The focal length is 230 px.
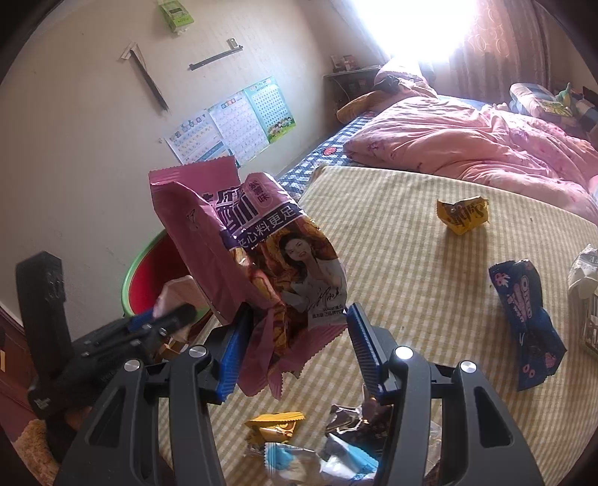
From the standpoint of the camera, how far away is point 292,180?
1.056m

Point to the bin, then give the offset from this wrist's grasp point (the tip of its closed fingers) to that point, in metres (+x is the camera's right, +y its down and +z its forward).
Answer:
(149, 276), offset (-0.291, 0.011, 0.245)

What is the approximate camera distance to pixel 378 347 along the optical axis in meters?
0.077

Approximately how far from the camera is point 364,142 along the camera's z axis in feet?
2.886

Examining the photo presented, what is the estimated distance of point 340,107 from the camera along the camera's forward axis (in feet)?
7.758

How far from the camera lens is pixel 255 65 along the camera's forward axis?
1460 mm

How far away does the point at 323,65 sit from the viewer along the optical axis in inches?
78.60

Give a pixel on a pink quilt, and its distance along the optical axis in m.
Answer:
(467, 146), 0.610 m

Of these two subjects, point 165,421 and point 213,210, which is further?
point 165,421

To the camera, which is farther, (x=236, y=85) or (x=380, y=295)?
(x=236, y=85)

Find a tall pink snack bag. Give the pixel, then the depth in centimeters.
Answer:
(258,254), 10.2 centimeters

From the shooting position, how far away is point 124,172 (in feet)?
3.541

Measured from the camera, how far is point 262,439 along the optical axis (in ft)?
0.463

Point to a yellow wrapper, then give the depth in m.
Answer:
(464,215), 0.212 m

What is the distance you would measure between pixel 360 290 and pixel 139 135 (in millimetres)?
1579

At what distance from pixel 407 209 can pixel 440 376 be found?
0.257m

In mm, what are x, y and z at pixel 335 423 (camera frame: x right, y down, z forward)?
(25, 120, 127)

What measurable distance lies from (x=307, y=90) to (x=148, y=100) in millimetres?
1593

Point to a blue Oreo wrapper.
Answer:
(523,318)

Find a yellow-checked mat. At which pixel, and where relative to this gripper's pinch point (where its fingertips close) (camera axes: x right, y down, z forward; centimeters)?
(411, 254), offset (12.3, -3.4, 10.6)

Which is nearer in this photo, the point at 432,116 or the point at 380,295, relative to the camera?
the point at 380,295

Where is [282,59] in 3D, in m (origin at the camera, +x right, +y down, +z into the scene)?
(-0.163, -1.839, 1.620)

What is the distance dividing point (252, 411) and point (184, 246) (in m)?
0.177
